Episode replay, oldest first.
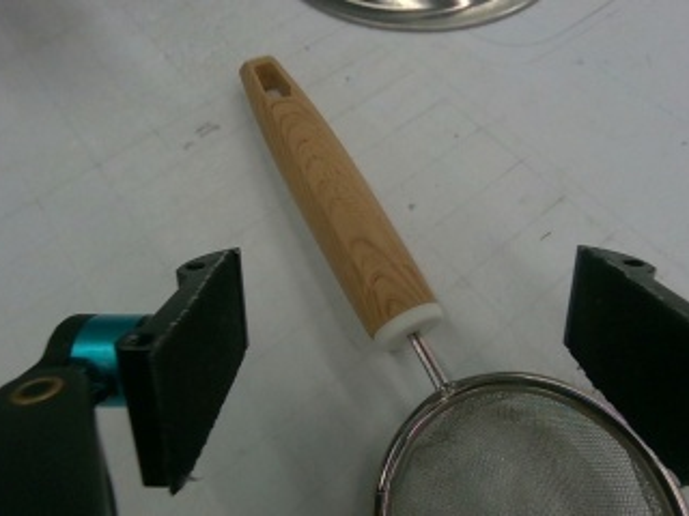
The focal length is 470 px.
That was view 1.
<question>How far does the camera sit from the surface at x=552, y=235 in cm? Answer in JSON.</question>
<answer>{"result_cm": 15.2}</answer>
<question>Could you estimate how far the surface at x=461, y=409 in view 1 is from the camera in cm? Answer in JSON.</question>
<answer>{"result_cm": 12.4}</answer>
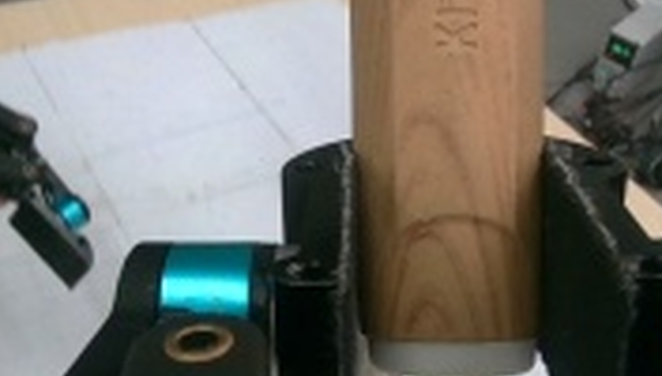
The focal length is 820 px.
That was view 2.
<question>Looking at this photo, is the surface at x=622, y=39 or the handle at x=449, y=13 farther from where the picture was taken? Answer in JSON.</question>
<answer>{"result": "surface at x=622, y=39"}</answer>
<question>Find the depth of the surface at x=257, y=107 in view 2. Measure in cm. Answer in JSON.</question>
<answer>{"result_cm": 58.1}</answer>
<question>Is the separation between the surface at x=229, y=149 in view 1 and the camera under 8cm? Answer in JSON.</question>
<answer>{"result": false}</answer>
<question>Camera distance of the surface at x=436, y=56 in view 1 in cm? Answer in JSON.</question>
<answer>{"result_cm": 19.1}</answer>
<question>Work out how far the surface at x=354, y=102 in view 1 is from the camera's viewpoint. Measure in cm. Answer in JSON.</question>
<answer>{"result_cm": 18.3}</answer>
